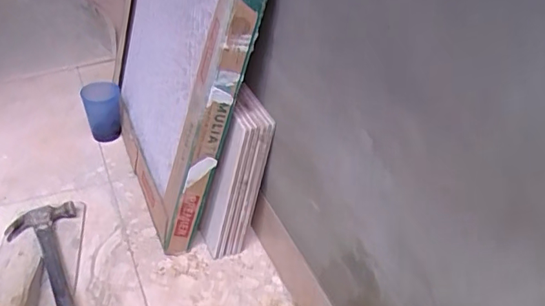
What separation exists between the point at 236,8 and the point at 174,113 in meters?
0.229

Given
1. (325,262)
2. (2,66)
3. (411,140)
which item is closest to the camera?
(411,140)

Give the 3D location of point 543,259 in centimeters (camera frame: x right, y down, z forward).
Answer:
(17.2, 6.8, 31.7)

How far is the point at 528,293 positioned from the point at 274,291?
451 millimetres

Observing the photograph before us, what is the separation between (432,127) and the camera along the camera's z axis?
37.8 centimetres

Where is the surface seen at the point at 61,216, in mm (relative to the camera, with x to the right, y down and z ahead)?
(-341, 102, 804)

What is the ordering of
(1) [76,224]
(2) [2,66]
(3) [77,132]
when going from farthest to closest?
(2) [2,66]
(3) [77,132]
(1) [76,224]

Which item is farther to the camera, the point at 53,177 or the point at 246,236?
the point at 53,177

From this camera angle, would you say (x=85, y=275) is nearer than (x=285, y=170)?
No

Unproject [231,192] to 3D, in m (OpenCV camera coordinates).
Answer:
(-0.060, 0.057, 0.734)

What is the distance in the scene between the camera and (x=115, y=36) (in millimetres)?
1264

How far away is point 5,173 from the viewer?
0.899 m

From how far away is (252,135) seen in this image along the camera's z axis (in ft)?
2.163

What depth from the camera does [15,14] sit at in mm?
1260

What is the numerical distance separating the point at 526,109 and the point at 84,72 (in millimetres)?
1084

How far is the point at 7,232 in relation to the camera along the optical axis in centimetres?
76.6

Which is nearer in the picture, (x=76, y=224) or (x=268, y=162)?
(x=268, y=162)

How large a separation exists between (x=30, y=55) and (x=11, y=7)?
18.1 centimetres

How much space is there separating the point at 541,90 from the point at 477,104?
3.9 cm

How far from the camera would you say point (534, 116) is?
341mm

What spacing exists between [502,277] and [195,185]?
1.501ft

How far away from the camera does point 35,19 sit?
4.160 ft

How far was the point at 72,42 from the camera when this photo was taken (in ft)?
4.073
